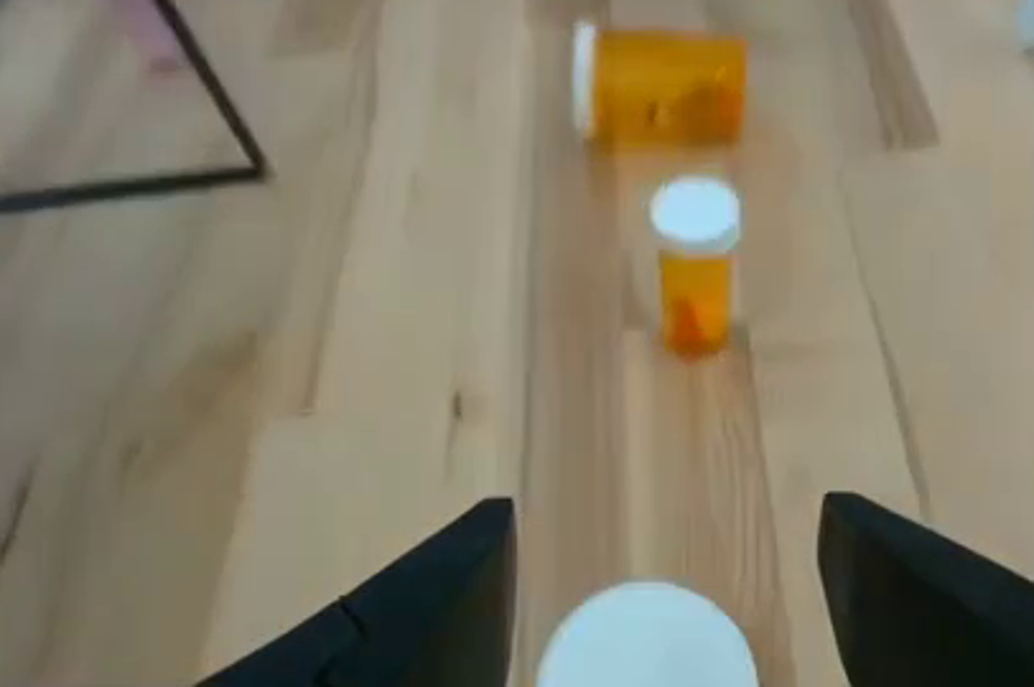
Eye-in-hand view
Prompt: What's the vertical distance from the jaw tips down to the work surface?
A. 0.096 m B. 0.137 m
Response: B.

